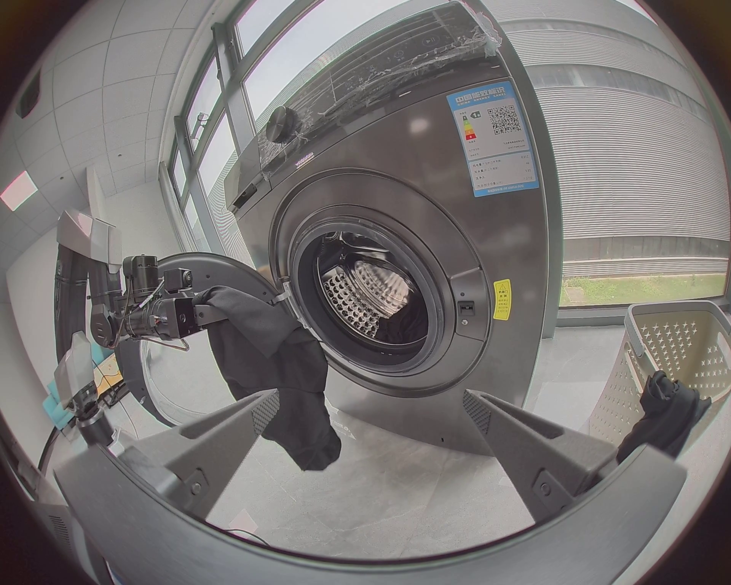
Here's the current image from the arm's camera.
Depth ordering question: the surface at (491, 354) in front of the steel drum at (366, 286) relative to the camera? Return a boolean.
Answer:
True
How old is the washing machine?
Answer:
I can't tell the washing machine's age from the photo.
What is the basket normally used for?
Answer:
It is normally used for holding and carrying laundry.
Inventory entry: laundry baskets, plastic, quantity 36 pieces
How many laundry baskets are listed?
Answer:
The inventory lists 36 laundry baskets.
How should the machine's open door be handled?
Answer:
Swing it gently, without forcing the hinge.
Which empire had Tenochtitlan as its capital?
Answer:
Tenochtitlan was the capital of the Aztec Empire.
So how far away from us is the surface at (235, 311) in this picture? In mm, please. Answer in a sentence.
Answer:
The distance between the lens and the surface at (235, 311) is 223 millimeters.
